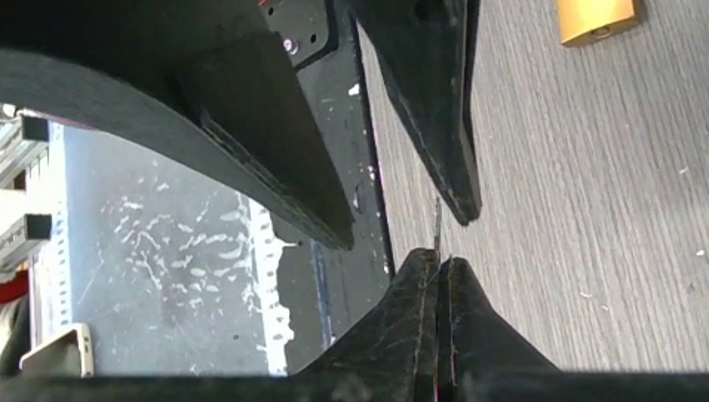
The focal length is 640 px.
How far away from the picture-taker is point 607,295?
0.273 metres

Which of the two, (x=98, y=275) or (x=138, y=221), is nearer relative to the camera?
(x=138, y=221)

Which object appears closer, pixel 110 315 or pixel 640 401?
pixel 640 401

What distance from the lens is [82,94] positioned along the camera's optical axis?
0.109 meters

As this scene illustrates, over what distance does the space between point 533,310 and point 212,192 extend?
29.6 centimetres

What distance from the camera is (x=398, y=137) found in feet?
1.236

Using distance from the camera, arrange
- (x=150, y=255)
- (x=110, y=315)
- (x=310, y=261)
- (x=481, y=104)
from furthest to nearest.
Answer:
(x=110, y=315)
(x=150, y=255)
(x=310, y=261)
(x=481, y=104)

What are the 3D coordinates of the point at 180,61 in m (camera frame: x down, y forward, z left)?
(-0.026, 0.123, 0.031)

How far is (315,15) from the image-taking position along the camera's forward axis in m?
0.430

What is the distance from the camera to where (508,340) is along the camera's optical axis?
0.297ft

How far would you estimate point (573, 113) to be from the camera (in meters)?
0.291

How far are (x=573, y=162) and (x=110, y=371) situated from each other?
505 mm

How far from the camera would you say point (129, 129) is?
124mm

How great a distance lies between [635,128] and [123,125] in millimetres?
220

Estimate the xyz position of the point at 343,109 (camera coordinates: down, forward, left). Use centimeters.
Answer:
(-5.9, 41.4, 0.6)

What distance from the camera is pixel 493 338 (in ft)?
0.299

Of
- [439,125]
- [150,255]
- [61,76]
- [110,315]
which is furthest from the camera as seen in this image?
[110,315]

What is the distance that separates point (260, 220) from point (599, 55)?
0.892ft

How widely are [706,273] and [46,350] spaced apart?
0.676 meters

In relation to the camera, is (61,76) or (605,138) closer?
(61,76)

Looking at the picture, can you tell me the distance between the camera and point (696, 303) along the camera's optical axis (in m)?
0.243

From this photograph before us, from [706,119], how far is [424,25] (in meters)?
0.191

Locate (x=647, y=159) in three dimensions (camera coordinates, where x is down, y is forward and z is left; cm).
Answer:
(-1.8, 26.2, -12.7)
